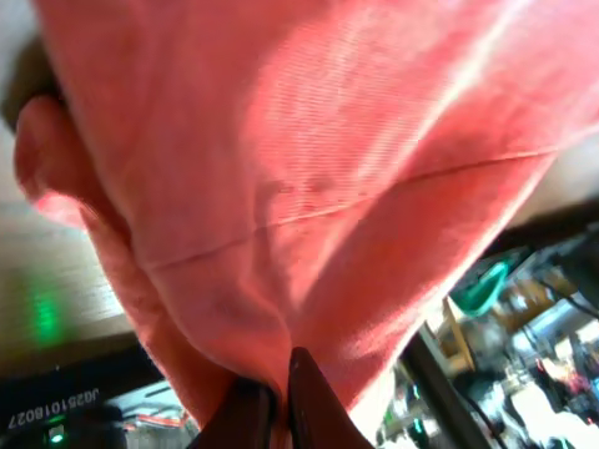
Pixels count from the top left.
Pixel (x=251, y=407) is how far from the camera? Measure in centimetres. 6.5 cm
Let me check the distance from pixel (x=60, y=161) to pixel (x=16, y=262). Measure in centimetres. 6.6 cm
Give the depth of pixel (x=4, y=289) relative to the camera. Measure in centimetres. 16.3 cm
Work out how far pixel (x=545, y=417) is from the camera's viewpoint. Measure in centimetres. 228.1 cm
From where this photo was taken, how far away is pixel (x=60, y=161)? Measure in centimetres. 11.7 cm
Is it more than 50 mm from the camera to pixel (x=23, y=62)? Yes
